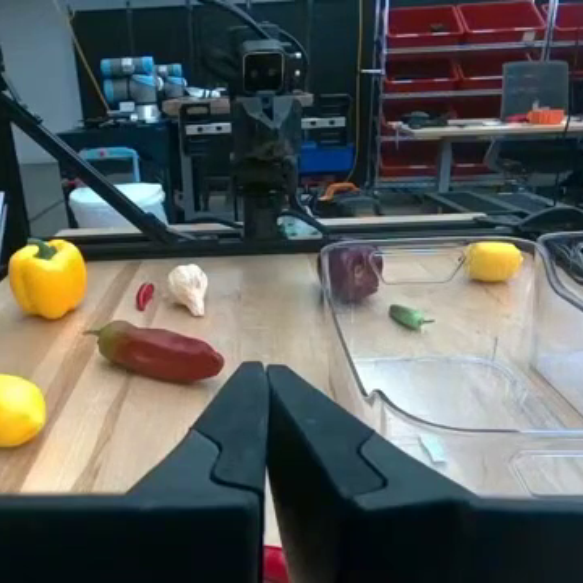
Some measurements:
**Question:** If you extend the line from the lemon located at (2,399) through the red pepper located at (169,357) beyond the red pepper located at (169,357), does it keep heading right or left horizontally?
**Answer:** right

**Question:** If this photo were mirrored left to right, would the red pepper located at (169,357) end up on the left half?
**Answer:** no

